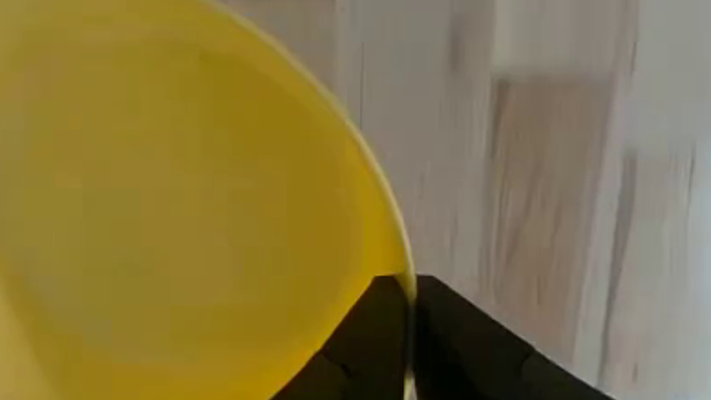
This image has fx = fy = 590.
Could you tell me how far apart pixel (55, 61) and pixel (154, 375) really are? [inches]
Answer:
3.1 inches
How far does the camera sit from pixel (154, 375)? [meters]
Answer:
0.151 meters
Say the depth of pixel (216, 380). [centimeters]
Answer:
15.1 centimeters
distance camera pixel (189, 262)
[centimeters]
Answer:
14.7 centimeters
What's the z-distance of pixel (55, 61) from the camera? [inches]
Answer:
5.1 inches
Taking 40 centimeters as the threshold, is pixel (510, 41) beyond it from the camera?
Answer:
Nope
